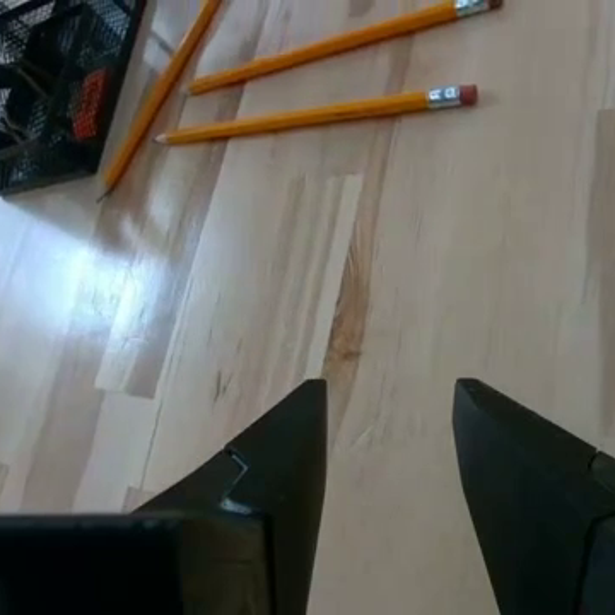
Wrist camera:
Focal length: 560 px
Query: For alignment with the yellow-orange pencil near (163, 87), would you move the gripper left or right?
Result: left
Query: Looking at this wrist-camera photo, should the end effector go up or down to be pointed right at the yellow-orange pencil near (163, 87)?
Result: up
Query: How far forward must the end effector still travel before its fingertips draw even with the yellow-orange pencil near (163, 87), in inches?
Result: 10.4
